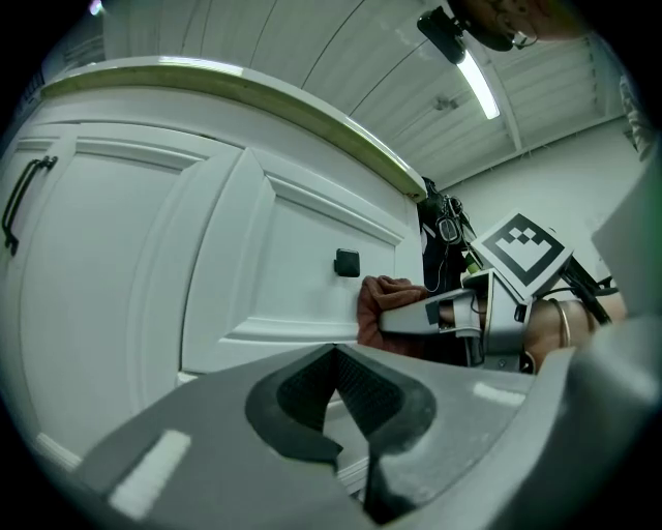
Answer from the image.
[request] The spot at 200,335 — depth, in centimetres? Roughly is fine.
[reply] 9 centimetres
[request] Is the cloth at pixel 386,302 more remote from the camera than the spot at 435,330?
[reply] yes
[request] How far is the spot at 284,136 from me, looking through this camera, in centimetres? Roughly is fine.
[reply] 17 centimetres
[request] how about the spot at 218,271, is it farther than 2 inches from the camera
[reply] yes
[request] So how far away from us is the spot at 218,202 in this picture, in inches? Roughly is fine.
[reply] 5 inches
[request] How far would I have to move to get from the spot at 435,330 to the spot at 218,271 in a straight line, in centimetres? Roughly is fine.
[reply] 19 centimetres
